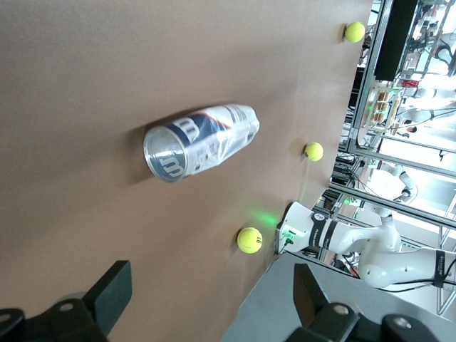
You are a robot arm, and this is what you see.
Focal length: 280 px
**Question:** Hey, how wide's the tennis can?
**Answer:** about 0.084 meters

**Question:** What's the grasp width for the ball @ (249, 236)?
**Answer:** about 0.064 meters

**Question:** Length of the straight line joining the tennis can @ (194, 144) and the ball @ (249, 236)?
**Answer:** about 0.393 meters

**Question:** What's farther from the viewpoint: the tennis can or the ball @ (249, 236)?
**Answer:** the ball

